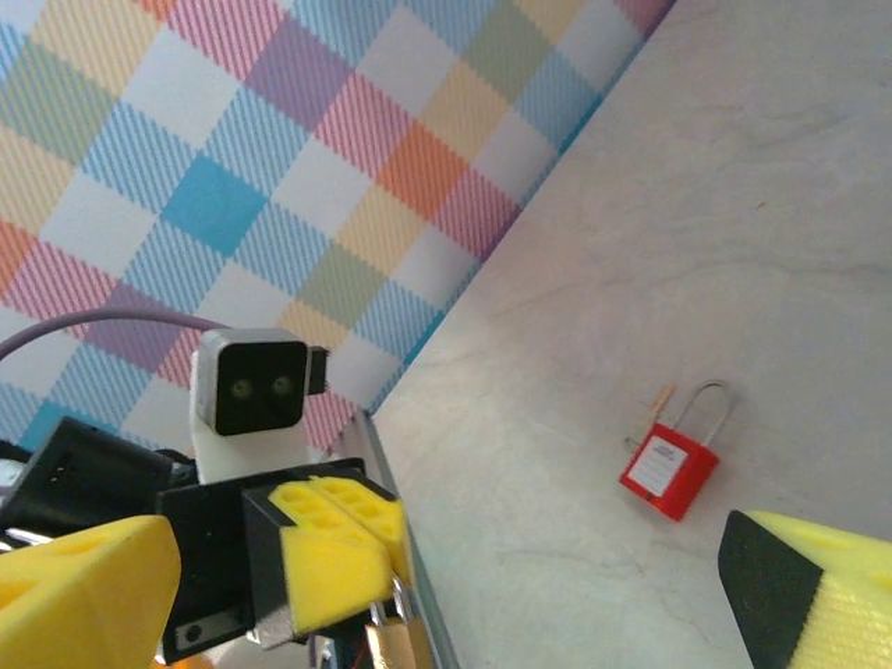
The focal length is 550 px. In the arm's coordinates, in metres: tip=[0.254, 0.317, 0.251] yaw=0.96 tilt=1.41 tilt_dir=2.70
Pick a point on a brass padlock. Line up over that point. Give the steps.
Brass padlock: at (397, 640)
Going straight down, the gripper lands: below the picture
Gap right in the picture ≈ -0.083 m
Gap up in the picture ≈ 0.023 m
Picture right, in the arm's axes = (cos(yaw), sin(yaw)) = (cos(0.96), sin(0.96)) = (0.574, 0.819)
Picture up, in the arm's axes = (-sin(yaw), cos(yaw)) = (-0.819, 0.574)
Move = gap right × picture right + gap up × picture up = -0.083 × (0.574, 0.819) + 0.023 × (-0.819, 0.574) = (-0.066, -0.055) m
New position = tip + move = (0.254, 0.317) + (-0.066, -0.055) = (0.188, 0.262) m
Distance to move = √((-0.066)² + (-0.055)²) = 0.086 m
Lined up before moving (within 0.02 m)? 0.086 ≥ 0.02, so no
